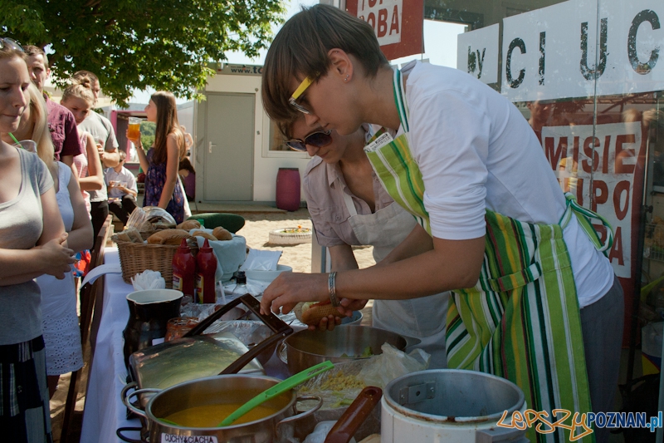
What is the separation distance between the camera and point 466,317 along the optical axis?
143cm

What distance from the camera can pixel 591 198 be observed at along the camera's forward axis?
221cm

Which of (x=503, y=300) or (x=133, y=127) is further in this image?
(x=133, y=127)

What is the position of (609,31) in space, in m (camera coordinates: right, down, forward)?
(1.00, -0.68, 2.05)

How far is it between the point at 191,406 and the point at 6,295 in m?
1.33

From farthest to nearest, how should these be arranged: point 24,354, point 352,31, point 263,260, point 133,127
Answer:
point 133,127 → point 263,260 → point 24,354 → point 352,31

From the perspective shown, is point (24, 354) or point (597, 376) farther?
point (24, 354)

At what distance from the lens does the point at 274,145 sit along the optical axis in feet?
47.9

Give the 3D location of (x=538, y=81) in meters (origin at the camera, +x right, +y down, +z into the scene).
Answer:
(0.84, -0.57, 2.33)

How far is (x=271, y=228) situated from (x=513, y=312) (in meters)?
10.0

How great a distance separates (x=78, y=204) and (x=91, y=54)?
831cm

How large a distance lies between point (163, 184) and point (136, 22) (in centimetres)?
692

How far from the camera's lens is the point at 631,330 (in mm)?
2104

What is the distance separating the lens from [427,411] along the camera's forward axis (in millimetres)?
1039

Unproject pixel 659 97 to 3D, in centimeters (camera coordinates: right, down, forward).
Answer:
(109, -41, 191)

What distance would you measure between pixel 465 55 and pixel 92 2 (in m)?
9.25

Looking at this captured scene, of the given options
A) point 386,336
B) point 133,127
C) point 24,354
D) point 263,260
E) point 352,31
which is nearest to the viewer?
point 352,31

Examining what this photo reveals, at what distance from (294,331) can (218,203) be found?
43.7 feet

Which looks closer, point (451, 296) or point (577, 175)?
point (451, 296)

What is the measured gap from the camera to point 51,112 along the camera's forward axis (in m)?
3.80

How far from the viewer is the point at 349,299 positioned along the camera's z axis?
1438mm

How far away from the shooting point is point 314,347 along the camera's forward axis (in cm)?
163

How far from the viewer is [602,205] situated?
217 cm
